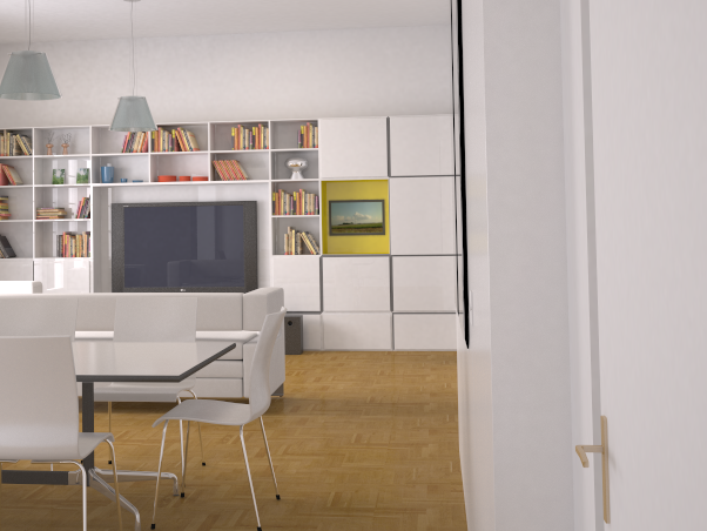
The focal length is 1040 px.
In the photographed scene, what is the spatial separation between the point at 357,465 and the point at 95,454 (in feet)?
5.13

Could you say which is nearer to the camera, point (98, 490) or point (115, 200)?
point (98, 490)

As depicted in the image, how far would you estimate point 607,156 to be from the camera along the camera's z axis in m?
1.55

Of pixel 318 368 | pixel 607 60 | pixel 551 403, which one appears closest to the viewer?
pixel 607 60

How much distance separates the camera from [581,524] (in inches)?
84.9

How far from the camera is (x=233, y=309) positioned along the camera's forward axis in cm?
735

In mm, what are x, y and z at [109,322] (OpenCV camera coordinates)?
(-1750, 410, 7431)

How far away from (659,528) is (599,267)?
491mm

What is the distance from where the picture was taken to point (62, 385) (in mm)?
3887

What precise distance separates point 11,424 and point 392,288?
740 centimetres

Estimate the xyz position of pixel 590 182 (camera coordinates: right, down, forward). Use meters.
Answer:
(0.39, -0.14, 1.73)

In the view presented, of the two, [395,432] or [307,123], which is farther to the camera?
[307,123]

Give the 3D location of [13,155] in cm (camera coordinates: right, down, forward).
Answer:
(-383, -123, 1144)

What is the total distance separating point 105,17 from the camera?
10.4 metres

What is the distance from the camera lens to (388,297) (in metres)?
11.1

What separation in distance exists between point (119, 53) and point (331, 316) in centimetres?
386

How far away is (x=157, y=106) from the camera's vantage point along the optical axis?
1160 cm

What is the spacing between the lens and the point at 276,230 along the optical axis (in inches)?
451

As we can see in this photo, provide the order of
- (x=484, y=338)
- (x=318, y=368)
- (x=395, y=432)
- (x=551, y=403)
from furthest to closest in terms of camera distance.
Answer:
(x=318, y=368) > (x=395, y=432) > (x=484, y=338) > (x=551, y=403)

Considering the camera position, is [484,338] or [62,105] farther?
[62,105]

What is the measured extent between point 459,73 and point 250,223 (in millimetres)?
7695

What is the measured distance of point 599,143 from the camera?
1.62 meters

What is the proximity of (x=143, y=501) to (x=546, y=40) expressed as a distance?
11.8 ft
